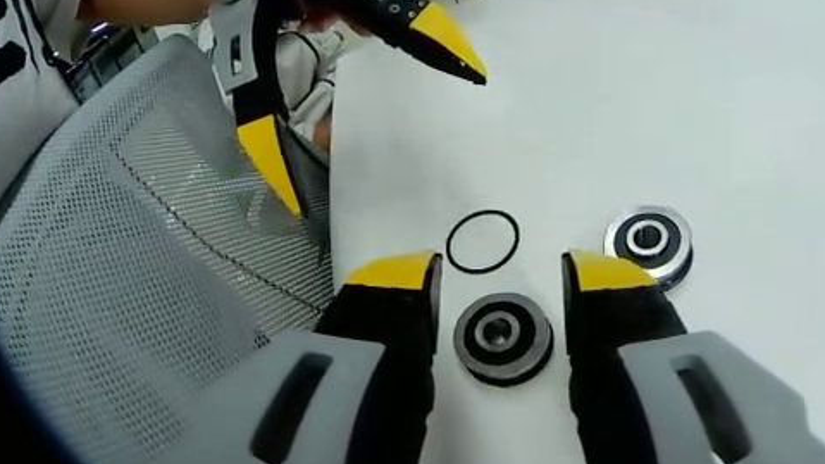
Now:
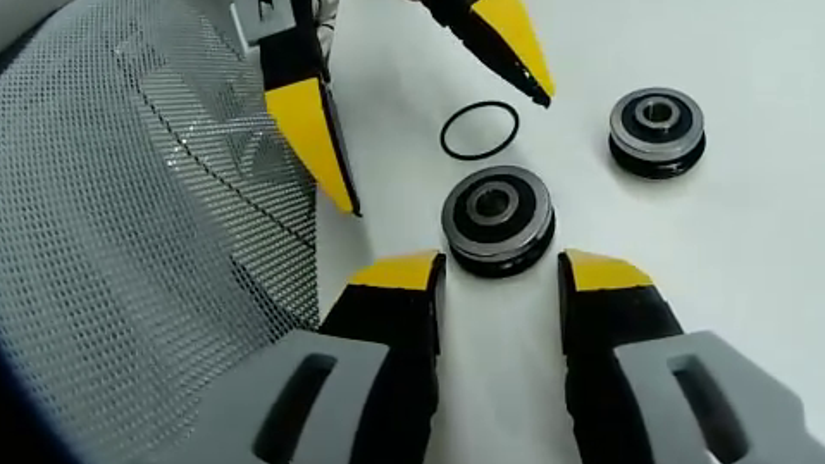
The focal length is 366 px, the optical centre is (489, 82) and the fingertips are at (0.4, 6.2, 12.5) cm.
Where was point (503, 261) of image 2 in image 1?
[511, 377]
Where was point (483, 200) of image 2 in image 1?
[489, 329]
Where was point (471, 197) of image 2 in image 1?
[478, 325]
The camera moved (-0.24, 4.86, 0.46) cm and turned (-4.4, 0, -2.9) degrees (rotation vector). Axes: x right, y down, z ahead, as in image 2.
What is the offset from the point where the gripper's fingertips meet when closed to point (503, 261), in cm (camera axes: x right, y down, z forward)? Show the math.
In image 1: (511, 377)
Lens distortion: too large to triangulate
Estimated depth ≈ 11.6 cm
Right of the camera ≈ 0.5 cm
Down from the camera ≈ 6.2 cm
Offset = (right, down, depth) − fingertips = (0.5, 6.2, 11.6) − (0.4, 6.2, 12.5) = (0.1, 0.0, -0.9) cm
Between the fingers? yes
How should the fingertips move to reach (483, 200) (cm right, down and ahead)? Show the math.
In image 1: (489, 329)
Lens distortion: too large to triangulate
Estimated depth ≈ 13.3 cm
Right of the camera ≈ -0.2 cm
Down from the camera ≈ 4.5 cm
Offset = (right, down, depth) − fingertips = (-0.2, 4.5, 13.3) − (0.4, 6.2, 12.5) = (-0.6, -1.7, 0.8) cm
Between the fingers? maybe
